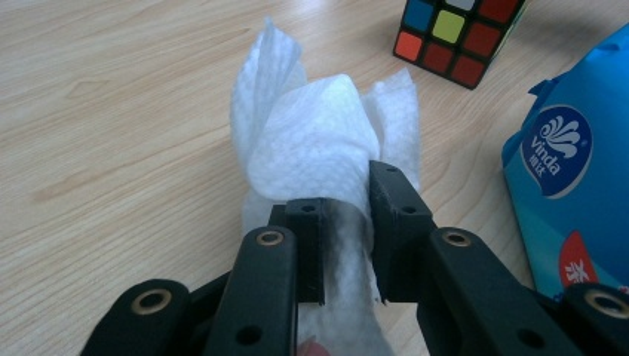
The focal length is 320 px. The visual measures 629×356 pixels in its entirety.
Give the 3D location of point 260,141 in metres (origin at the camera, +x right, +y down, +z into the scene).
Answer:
(-0.017, -0.012, 0.103)

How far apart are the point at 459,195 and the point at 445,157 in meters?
0.022

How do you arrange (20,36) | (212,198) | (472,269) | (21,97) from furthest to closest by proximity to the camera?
1. (20,36)
2. (21,97)
3. (212,198)
4. (472,269)

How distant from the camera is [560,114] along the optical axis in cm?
10.8

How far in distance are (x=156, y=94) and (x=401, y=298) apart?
6.10 inches

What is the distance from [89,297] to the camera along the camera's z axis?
0.105 meters

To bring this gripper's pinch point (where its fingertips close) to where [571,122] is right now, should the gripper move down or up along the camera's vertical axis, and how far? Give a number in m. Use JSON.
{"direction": "up", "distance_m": 0.026}

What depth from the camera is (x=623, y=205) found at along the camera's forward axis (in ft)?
0.272

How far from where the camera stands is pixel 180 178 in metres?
0.136

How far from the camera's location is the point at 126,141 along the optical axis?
14.6 cm

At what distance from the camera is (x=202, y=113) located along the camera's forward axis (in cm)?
16.1

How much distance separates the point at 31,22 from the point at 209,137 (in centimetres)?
15.6

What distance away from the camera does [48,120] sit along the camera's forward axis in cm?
15.1

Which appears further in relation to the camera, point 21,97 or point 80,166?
point 21,97

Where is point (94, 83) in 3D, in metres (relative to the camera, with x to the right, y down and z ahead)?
(-0.117, -0.050, 0.169)

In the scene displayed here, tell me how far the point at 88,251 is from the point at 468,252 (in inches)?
4.83

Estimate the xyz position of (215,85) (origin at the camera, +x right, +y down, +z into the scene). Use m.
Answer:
(-0.054, -0.051, 0.175)

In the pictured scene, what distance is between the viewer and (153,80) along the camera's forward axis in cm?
17.4

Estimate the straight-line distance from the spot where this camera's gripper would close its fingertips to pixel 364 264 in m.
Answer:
0.031

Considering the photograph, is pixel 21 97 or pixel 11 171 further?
pixel 21 97

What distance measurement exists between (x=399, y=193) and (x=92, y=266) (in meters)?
0.106

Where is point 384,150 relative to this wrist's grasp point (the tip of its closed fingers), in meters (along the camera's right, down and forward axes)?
(0.015, -0.017, 0.001)

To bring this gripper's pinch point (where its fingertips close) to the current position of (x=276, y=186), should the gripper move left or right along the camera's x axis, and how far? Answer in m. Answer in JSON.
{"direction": "left", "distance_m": 0.021}

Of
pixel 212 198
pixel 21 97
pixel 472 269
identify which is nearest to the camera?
pixel 472 269

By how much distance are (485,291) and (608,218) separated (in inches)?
2.38

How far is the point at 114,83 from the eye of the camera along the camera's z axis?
17.0 centimetres

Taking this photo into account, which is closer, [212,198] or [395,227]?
[395,227]
